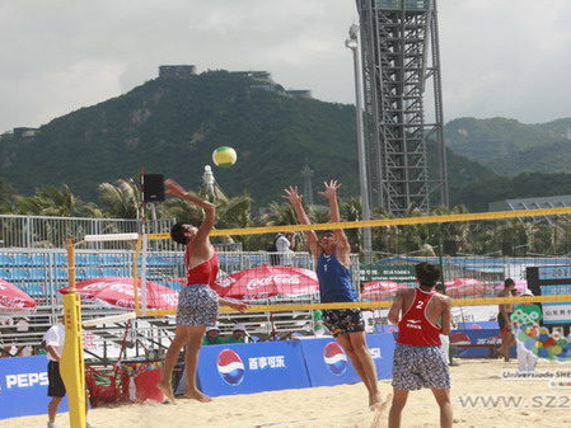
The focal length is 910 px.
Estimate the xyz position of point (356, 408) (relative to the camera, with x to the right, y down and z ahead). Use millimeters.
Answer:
(813, 2220, 10406)

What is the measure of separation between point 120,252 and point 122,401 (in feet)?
13.2

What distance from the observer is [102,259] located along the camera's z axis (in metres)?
17.3

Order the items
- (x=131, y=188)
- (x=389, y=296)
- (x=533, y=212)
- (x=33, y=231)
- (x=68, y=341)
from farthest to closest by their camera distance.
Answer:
(x=131, y=188) > (x=33, y=231) > (x=389, y=296) > (x=533, y=212) > (x=68, y=341)

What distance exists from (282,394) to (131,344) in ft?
12.5

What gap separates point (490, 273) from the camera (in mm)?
16291

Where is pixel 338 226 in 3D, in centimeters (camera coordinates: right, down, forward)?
(50, 12, 855)

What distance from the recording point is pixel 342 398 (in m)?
11.7

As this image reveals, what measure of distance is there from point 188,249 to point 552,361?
10.6m

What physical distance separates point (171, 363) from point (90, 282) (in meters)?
4.87

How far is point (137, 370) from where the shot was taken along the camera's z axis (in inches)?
475

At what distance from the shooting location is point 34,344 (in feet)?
43.7

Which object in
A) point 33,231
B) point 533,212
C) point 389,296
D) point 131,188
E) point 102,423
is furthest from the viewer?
point 131,188

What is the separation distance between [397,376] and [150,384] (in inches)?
231

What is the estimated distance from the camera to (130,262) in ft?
53.0

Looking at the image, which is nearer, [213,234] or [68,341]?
[68,341]

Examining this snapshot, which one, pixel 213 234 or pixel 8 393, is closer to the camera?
pixel 213 234

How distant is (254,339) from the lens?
54.7ft

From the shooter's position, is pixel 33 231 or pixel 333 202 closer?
pixel 333 202

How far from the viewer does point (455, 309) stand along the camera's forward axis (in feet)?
75.3

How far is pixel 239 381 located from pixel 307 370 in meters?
1.27

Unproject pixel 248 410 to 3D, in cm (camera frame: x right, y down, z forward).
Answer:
(-43, 231, 1068)

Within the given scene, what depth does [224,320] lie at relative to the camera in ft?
58.6
